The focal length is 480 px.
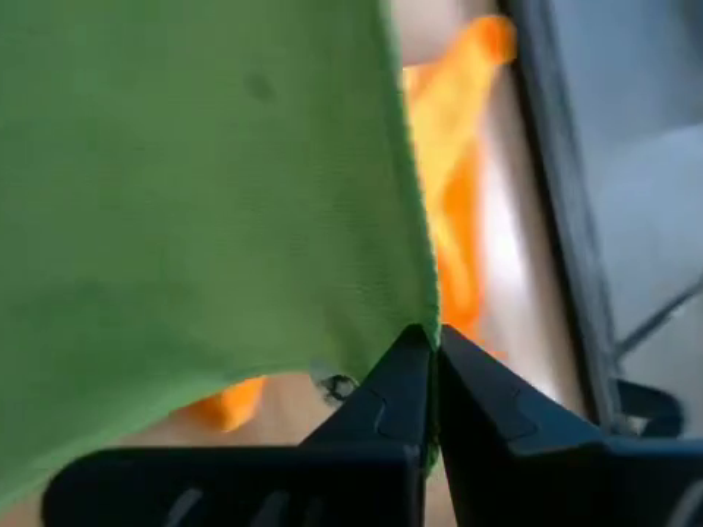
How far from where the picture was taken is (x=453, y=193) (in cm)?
29.8

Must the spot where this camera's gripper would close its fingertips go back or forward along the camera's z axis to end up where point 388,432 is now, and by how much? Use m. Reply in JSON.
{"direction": "back", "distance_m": 0.047}

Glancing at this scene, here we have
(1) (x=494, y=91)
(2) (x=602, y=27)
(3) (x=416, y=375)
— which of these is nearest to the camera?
(3) (x=416, y=375)

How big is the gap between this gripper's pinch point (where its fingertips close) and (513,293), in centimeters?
25.1

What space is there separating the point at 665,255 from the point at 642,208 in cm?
30.7

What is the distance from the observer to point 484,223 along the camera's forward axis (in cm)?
32.0

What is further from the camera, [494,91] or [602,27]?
[602,27]

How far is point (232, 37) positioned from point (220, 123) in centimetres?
2.6

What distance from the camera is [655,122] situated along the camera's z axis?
6.638ft

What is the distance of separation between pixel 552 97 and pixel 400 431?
14.42 inches

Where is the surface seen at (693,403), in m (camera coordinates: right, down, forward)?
(1.778, 0.728, 2.310)

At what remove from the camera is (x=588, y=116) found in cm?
176.8

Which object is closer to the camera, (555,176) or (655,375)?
(555,176)

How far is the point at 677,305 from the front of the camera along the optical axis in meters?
2.174

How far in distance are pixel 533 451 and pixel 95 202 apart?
16.8cm

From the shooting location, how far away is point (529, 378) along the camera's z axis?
1.145 feet

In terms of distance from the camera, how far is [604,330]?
0.401 metres

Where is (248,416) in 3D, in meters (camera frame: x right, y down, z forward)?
(-0.049, 0.074, 0.234)

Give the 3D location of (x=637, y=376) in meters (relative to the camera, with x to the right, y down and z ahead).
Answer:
(1.295, 0.514, 2.034)

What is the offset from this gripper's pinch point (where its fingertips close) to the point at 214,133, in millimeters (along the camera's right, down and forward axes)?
(-63, -60, 47)

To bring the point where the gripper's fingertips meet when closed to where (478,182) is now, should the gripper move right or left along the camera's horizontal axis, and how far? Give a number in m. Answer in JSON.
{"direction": "right", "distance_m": 0.068}

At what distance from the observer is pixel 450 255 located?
0.275 m

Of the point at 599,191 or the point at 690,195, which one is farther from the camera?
the point at 690,195

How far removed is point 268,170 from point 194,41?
4.8cm

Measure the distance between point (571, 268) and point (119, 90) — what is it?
339 mm

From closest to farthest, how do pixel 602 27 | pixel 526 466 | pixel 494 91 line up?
1. pixel 526 466
2. pixel 494 91
3. pixel 602 27

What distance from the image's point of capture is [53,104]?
0.168 m
